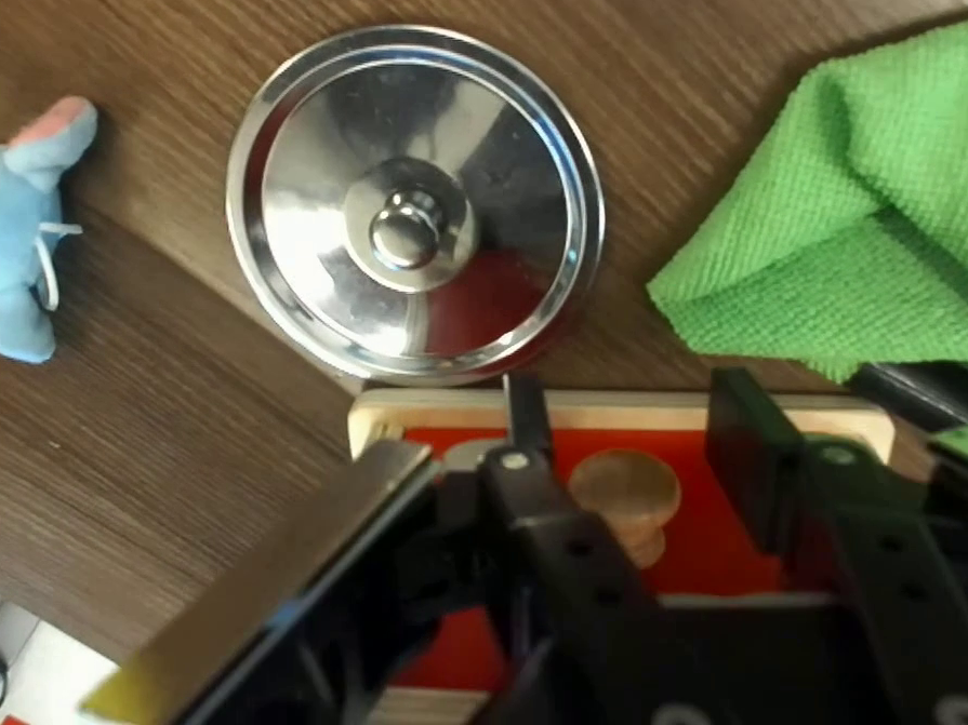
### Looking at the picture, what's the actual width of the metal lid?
10.1 centimeters

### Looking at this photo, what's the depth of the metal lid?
20.7 centimeters

